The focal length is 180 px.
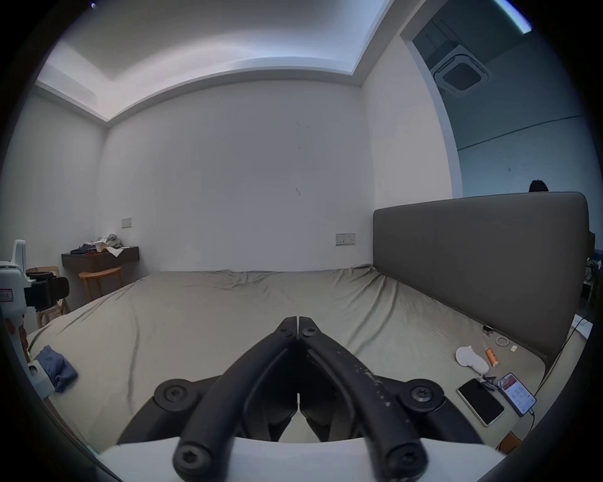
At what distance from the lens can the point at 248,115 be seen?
1.299 meters

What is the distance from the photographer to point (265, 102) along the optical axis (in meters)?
1.298

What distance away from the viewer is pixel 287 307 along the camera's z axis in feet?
2.654

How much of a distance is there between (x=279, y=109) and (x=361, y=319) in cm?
170.7

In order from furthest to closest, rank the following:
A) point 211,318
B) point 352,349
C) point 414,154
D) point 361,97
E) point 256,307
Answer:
point 361,97 > point 414,154 > point 256,307 > point 211,318 > point 352,349

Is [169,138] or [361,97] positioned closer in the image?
[169,138]

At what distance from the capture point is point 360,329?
1.921 ft

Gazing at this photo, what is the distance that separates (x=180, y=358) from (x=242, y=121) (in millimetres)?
1699

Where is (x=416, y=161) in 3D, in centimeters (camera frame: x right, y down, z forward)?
(72.0, -50.3, 89.2)

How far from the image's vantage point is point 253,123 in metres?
1.315

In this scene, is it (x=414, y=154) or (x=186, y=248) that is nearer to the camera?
(x=414, y=154)

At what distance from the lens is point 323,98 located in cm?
133.6

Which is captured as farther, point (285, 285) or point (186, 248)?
point (186, 248)

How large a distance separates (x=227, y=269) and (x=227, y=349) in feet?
3.350

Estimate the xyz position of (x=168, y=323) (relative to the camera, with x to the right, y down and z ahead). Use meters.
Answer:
(-0.561, 0.344, 0.566)

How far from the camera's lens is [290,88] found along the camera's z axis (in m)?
1.298

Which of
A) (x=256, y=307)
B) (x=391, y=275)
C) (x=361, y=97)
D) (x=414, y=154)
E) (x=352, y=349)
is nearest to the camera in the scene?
(x=352, y=349)

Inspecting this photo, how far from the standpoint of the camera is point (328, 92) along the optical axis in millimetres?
1332

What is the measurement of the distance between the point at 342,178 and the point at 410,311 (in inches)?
45.07

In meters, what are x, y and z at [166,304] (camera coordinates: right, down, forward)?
(-0.718, 0.333, 0.732)

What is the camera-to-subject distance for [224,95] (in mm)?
1243

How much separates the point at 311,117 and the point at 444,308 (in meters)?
1.703

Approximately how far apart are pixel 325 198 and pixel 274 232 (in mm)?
505
